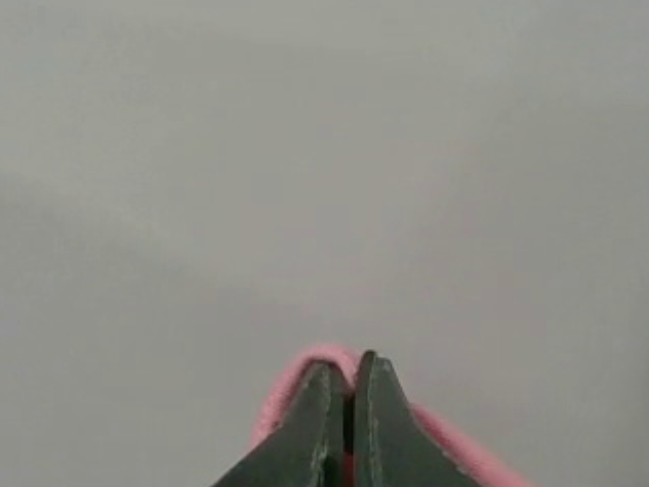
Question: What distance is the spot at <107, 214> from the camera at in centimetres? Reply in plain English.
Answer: The distance from the camera to the spot at <107, 214> comes out to 66.3 cm.

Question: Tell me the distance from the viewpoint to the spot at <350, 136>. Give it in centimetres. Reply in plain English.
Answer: In this image, the depth of the spot at <350, 136> is roughly 69.2 cm.

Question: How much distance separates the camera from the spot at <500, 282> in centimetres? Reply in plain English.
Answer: The spot at <500, 282> is at a depth of 76.4 cm.

